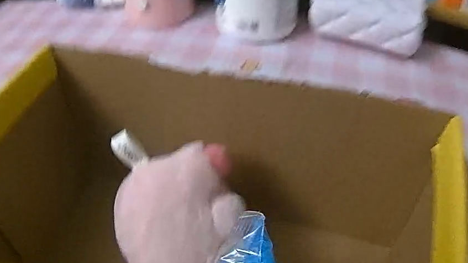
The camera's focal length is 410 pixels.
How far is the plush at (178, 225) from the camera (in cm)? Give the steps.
Physical size: about 7.0 cm
Edge pixels: (119, 245), (244, 203)
Size in pixels = sqrt((244 - 119)^2 + (245 - 203)^2) = 132 px
Distance from the camera = focal length * physical size / size in pixels = 410 * 7.0 / 132 = 21.7 cm
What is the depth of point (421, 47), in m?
0.44
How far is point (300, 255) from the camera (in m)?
0.27
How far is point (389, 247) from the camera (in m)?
0.27
